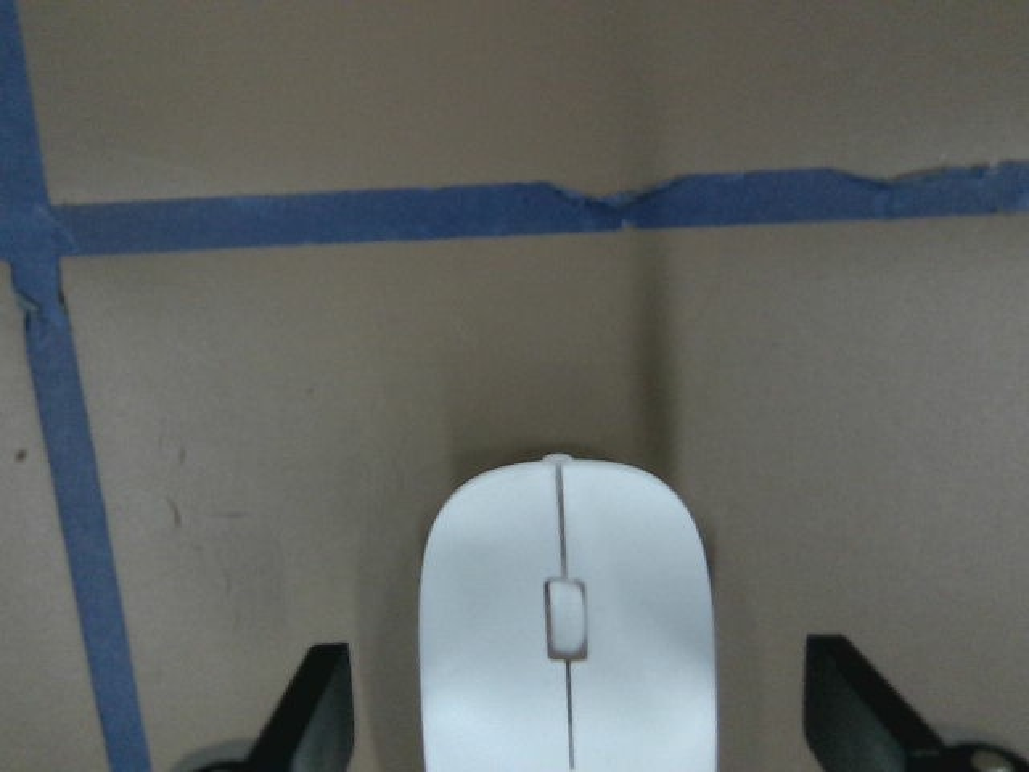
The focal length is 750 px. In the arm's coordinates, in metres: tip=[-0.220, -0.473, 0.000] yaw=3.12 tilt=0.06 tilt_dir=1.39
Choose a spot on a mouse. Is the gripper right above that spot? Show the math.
Mouse: at (566, 615)
Spot straight below the gripper: (572, 655)
Error right in the image: about -0.002 m
Error up in the image: about 0.017 m
Image right, in the arm's axes = (cos(yaw), sin(yaw)) = (cos(3.12), sin(3.12)) = (-1.000, 0.022)
Image up, in the arm's axes = (-sin(yaw), cos(yaw)) = (-0.022, -1.000)
Move = error right * image right + error up * image up = -0.002 * (-1.000, 0.022) + 0.017 * (-0.022, -1.000) = (0.002, -0.017) m
Goal = tip + move = (-0.220, -0.473) + (0.002, -0.017) = (-0.218, -0.490) m
Distance to move = sqrt(0.002^2 + (-0.017)^2) = 0.017 m
Lined up (within 0.02 m)? 0.017 < 0.02, so yes
